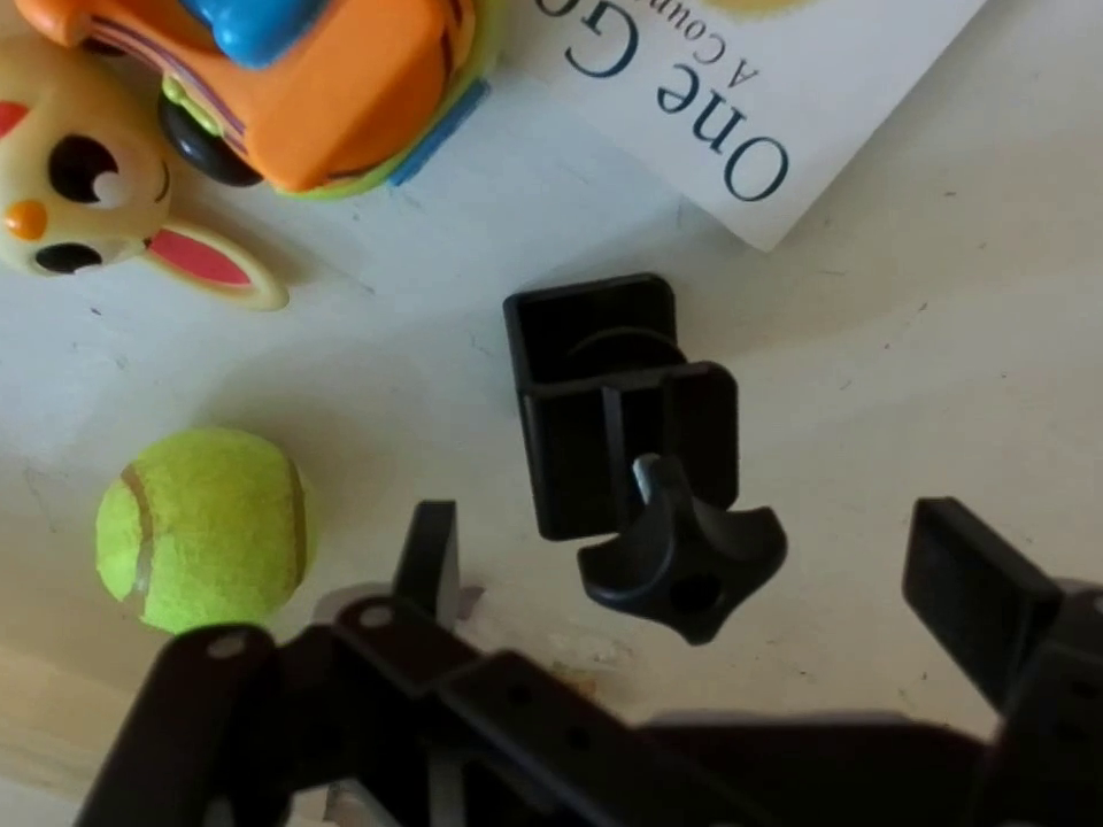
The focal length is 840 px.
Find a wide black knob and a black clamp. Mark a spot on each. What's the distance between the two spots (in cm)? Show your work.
Wide black knob: pixel (685, 556), depth ≈ 16.2 cm
Black clamp: pixel (633, 426), depth ≈ 20.4 cm
Offset in the image plane ≈ 2.5 cm
Depth offset = 20.4 - 16.2 = 4.2 cm
Distance = √(offset in the image plane² + depth offset²) = √(2.5² + 4.2²) = 4.9 cm
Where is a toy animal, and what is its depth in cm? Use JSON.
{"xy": [59, 167], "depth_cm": 18.9}
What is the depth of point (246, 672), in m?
0.101
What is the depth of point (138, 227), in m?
0.208
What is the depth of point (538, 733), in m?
0.085
